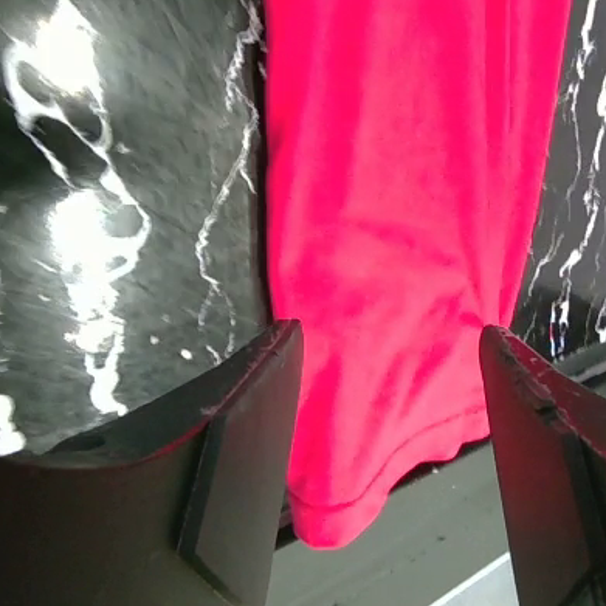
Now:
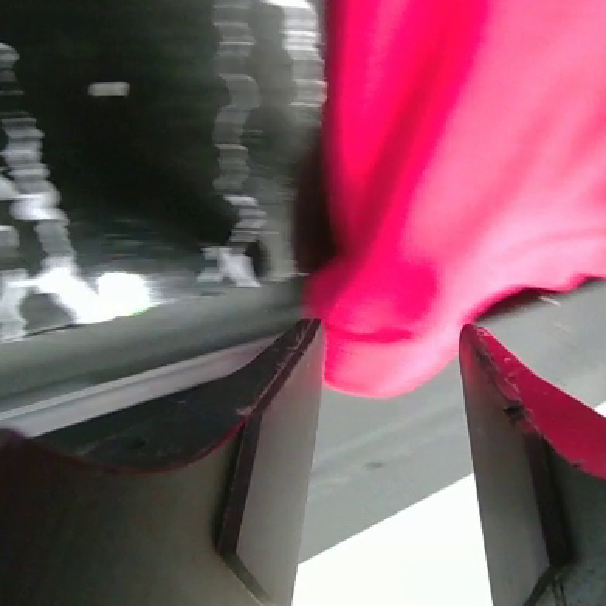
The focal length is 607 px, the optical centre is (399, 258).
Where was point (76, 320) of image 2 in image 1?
hidden
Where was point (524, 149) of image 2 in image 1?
[375, 397]
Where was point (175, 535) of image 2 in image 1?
on the gripper
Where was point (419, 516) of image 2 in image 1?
out of view
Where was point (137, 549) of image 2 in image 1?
on the gripper
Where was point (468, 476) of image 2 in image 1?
out of view
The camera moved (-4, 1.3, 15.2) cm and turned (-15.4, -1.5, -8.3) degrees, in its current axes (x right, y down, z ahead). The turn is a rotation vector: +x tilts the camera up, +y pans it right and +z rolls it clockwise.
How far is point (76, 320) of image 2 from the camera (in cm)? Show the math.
Same point in image 1: hidden, so can't triangulate
Depth by eye ≈ 12.5 cm
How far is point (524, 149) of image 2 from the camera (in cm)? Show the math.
Same point in image 1: (375, 397)
Lens distortion: small
Corrected for the turn = (375, 397) rotated by (15.4, 1.5, 8.3) degrees = (384, 228)
Parallax in x = 384 - 524 = -140 px
Pixels from centre = 384 - 399 = -15 px
Depth = (focal length · move right - pixels from centre · move ahead) / parallax = (607 · (-4) - (-15) · 15.2) / (-140) = (-2428 - (-228)) / (-140) = -2200 / (-140) = 15.7 cm
